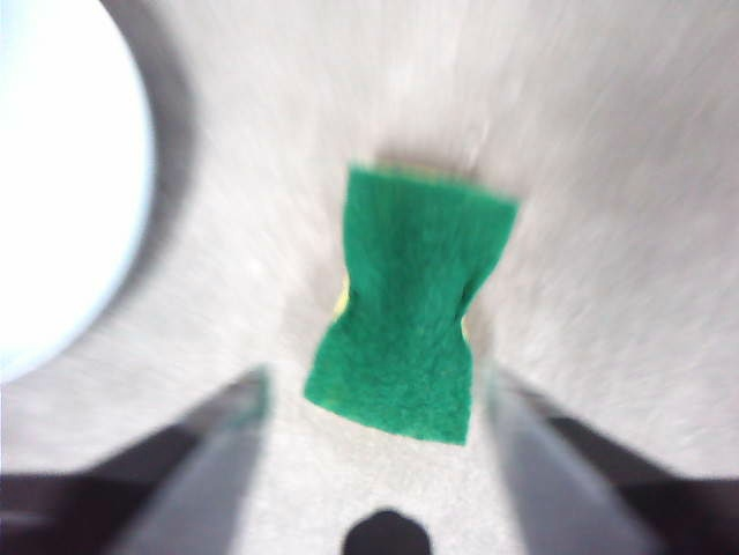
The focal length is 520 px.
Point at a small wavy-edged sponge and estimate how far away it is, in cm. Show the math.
Location: (424, 236)
Endpoints: (380, 428), (436, 177)
Size in pixels = √((436 - 380)² + (428 - 177)²) = 257 px
True size ≈ 10.1 cm
Depth = focal length × true size / size in pixels = 520 × 10.1 / 257 = 20.4 cm
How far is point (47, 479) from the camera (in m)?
0.06
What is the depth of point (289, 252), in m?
0.24
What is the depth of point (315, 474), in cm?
24.1
